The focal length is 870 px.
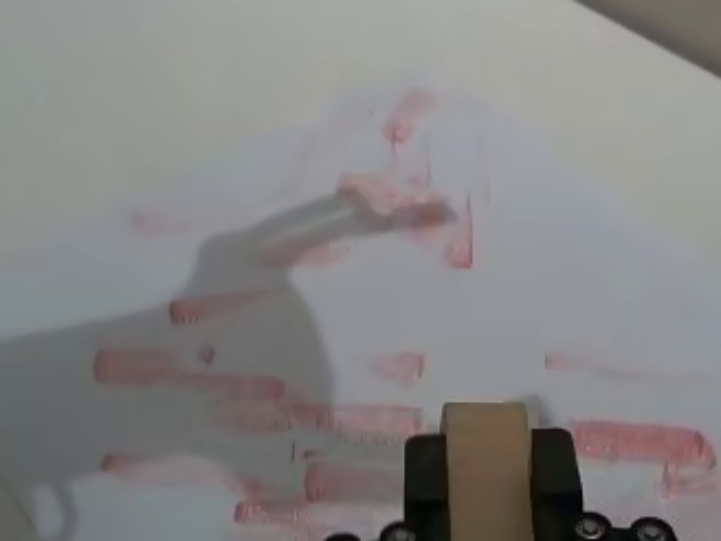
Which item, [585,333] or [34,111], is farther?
[34,111]

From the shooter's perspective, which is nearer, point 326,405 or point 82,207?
point 326,405

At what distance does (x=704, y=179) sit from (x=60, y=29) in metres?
0.284

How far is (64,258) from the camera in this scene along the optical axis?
320 mm

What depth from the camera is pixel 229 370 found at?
0.286 m

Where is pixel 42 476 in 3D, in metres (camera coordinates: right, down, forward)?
(-0.093, 0.061, 0.271)

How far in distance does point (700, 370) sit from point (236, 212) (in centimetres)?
17.2

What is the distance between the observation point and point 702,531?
237mm

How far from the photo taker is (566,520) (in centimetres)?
14.8

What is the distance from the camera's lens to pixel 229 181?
33.4cm

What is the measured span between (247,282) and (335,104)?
93 mm

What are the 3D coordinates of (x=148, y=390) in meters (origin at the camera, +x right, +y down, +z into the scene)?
(-0.066, 0.038, 0.284)

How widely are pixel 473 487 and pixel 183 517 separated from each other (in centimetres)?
12.6

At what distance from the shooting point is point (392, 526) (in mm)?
150

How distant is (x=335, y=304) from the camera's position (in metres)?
0.297

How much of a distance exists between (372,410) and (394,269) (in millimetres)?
55

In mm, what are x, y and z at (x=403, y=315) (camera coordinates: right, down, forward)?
(15, 15, 292)

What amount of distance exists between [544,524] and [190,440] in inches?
5.88

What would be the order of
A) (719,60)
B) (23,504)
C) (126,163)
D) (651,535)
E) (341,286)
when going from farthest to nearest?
(719,60) → (126,163) → (341,286) → (23,504) → (651,535)

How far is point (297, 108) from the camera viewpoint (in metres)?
0.356

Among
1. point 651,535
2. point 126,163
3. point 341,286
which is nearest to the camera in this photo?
point 651,535

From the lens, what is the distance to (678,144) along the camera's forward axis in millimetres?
338
